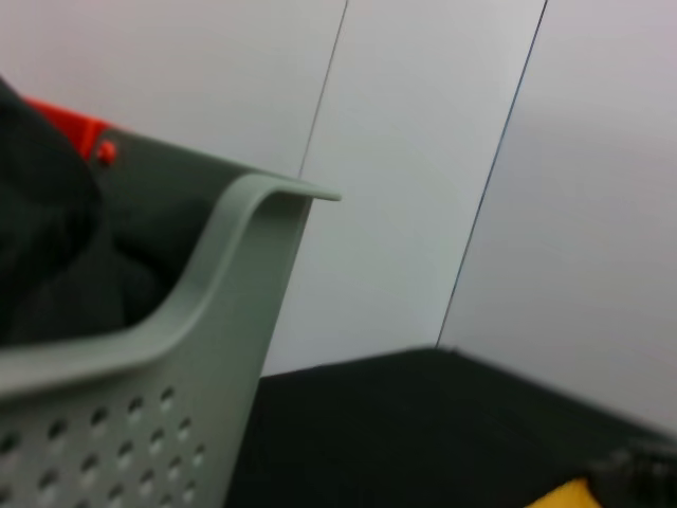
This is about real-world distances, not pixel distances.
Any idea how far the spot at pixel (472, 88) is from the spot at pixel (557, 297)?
28.7 cm.
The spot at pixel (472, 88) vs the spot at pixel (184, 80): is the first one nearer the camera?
No.
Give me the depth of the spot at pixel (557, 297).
82.9 cm.
